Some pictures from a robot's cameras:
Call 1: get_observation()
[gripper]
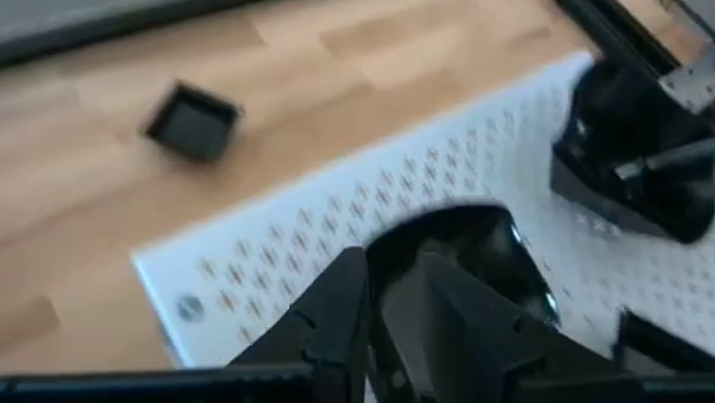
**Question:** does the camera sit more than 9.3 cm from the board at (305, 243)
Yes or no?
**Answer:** yes

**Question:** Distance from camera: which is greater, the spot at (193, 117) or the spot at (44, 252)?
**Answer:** the spot at (193, 117)

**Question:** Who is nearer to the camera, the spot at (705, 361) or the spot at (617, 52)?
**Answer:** the spot at (705, 361)

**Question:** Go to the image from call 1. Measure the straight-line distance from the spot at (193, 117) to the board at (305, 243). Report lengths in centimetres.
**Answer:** approximately 22.6 cm

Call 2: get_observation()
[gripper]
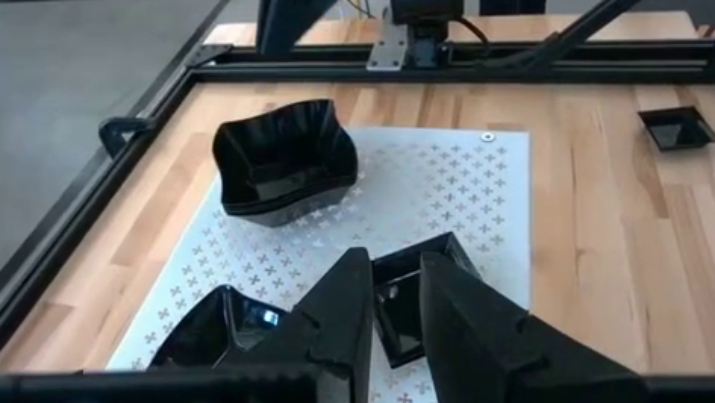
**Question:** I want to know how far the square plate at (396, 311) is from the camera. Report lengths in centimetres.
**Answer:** approximately 26.4 cm

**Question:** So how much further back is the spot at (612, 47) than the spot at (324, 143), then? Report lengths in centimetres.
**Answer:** approximately 29.0 cm

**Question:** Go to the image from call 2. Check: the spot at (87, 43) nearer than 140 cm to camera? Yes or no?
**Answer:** no

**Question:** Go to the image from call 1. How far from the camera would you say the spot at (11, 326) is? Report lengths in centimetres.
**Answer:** approximately 30.6 cm

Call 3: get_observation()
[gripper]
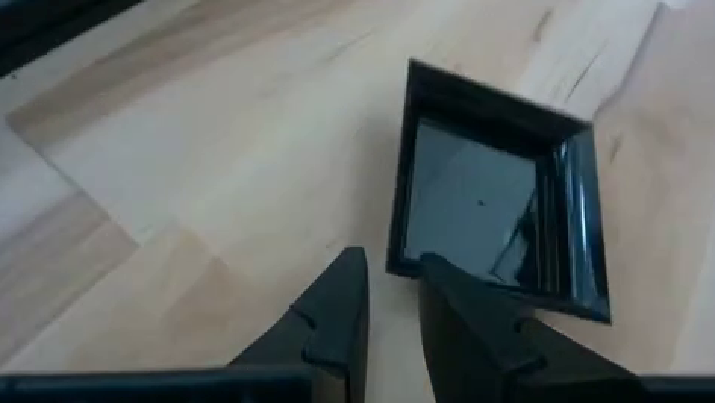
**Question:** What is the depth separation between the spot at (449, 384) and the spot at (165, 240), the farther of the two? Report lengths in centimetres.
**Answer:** approximately 2.5 cm

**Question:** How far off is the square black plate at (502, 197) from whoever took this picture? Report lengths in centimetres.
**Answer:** approximately 14.3 cm

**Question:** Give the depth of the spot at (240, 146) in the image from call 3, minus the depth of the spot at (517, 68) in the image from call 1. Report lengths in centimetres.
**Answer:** -42.6 cm

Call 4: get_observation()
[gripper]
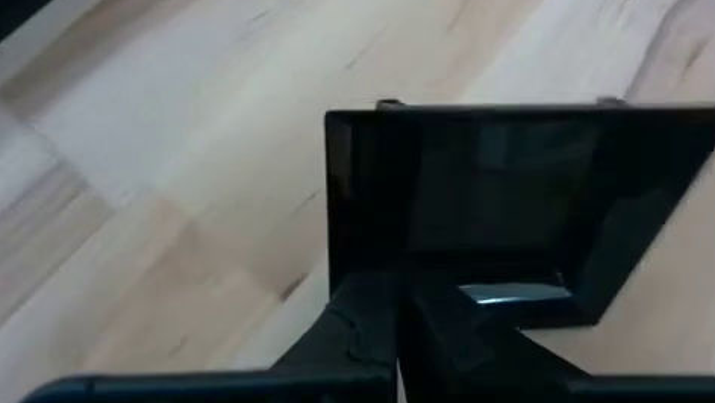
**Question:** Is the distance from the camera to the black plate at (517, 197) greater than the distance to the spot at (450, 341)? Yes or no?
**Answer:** yes

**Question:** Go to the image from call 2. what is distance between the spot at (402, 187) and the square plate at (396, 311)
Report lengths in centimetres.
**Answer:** approximately 10.5 cm

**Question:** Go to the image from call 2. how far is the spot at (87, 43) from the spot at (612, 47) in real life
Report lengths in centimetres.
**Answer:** approximately 306.0 cm

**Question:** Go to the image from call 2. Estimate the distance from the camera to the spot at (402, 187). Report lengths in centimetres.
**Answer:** approximately 34.2 cm

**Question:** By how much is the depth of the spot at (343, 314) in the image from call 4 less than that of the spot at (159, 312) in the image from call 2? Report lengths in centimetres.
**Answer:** 22.4 cm

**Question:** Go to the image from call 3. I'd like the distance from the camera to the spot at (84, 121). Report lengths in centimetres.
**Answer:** approximately 11.3 cm

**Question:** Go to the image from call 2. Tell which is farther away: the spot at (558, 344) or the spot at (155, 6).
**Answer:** the spot at (155, 6)

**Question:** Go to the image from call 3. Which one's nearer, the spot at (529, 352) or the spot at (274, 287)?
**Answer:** the spot at (529, 352)

